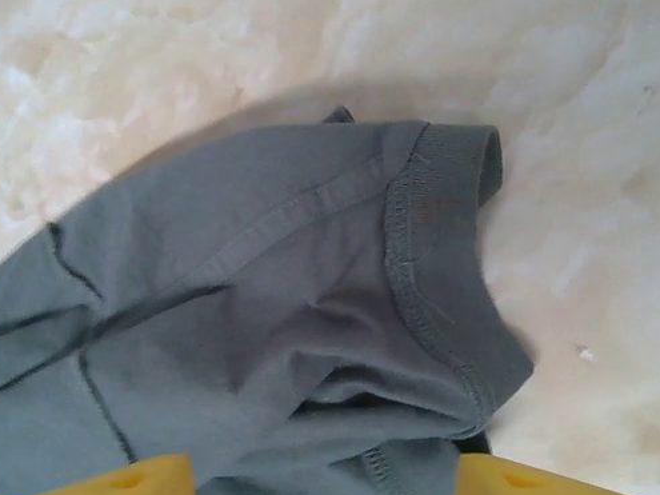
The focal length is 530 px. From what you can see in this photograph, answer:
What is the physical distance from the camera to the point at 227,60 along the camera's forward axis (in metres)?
0.25

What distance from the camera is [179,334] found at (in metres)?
0.19

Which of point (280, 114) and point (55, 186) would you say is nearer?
point (280, 114)

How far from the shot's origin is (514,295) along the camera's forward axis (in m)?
0.18

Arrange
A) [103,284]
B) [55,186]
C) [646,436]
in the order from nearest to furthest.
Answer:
1. [646,436]
2. [103,284]
3. [55,186]

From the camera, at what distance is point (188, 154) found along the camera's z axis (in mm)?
209

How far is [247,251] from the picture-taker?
0.654 ft

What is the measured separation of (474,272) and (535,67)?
0.250 feet

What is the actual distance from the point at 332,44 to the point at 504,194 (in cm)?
9.6

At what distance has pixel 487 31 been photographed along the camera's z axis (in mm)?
199

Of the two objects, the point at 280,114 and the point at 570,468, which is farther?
the point at 280,114

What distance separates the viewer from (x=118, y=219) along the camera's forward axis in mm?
216

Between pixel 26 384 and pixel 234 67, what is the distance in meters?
0.16

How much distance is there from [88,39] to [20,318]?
154mm

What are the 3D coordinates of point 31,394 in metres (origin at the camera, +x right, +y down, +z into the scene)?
(-0.115, 0.056, 0.195)

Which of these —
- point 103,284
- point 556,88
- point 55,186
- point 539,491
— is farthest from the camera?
point 55,186

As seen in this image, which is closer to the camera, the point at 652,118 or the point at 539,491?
the point at 539,491

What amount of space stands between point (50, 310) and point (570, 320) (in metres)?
0.21

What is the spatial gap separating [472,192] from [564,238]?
0.125ft

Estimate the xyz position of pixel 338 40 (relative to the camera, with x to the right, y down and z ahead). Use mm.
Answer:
(3, -86, 224)

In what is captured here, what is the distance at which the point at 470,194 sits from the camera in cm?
17.2

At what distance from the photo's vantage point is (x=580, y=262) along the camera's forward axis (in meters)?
0.18

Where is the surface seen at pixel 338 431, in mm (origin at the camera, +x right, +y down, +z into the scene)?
(3, 63, 176)
